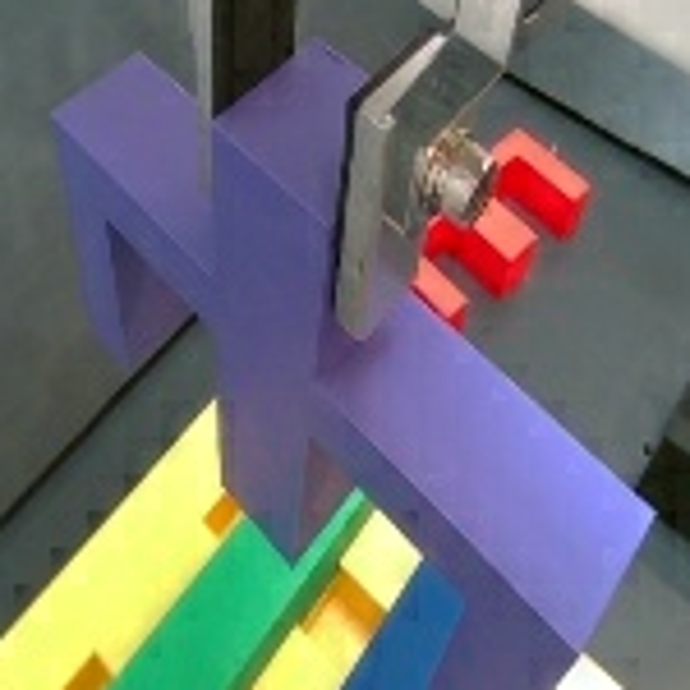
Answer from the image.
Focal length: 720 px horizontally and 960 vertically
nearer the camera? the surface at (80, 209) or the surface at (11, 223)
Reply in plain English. Of the surface at (80, 209) and the surface at (11, 223), the camera is closer to the surface at (80, 209).
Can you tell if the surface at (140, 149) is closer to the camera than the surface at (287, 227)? Nope
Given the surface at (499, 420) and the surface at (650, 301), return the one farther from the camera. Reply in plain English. Of the surface at (499, 420) and the surface at (650, 301), the one farther from the camera is the surface at (650, 301).
